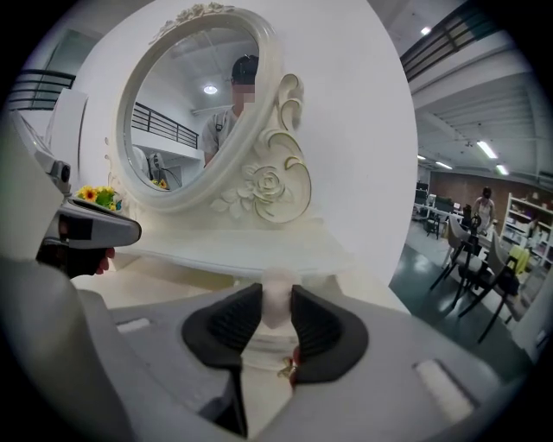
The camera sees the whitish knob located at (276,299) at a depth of 4.1 inches.
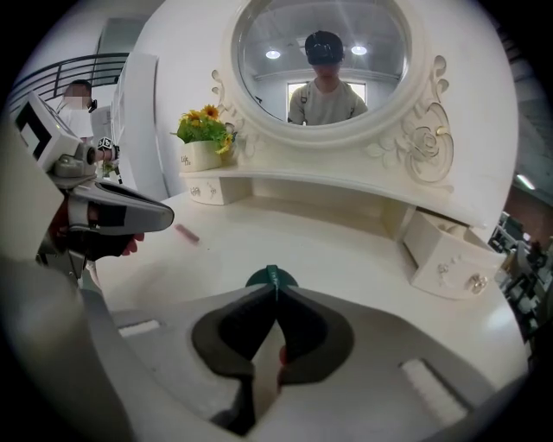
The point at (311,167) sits 11.2 inches from the camera.
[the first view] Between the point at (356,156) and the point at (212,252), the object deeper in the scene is the point at (356,156).
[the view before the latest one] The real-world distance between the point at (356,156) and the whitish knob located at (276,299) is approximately 11.3 inches.
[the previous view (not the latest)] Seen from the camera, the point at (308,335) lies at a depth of 3.1 inches.
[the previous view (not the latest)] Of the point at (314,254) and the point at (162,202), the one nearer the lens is the point at (314,254).
